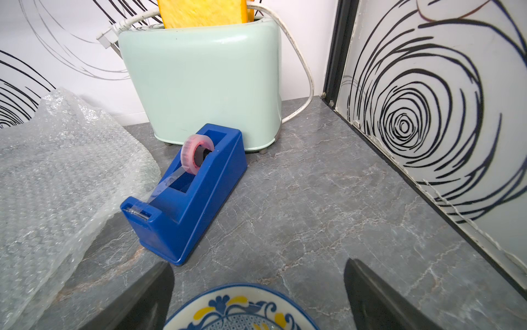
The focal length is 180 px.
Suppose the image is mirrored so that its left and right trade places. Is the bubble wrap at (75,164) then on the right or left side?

right

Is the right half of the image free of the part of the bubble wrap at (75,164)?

yes

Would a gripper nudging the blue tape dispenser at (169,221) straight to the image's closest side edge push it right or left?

left

